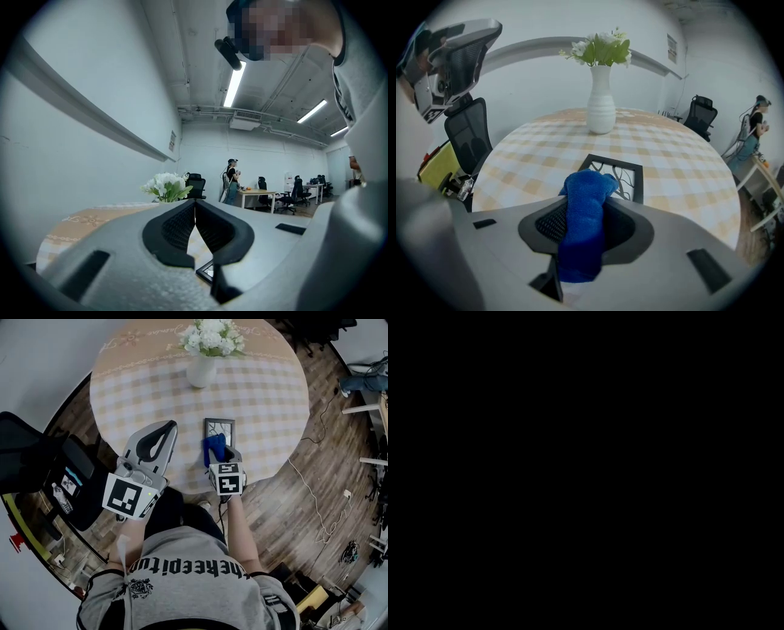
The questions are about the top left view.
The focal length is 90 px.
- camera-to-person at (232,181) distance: 2.17m
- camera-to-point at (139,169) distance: 1.43m
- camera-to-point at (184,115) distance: 3.03m
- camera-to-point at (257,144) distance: 3.08m
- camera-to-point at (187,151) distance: 3.19m
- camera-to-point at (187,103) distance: 2.57m
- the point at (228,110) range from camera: 2.82m
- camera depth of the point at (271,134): 3.13m
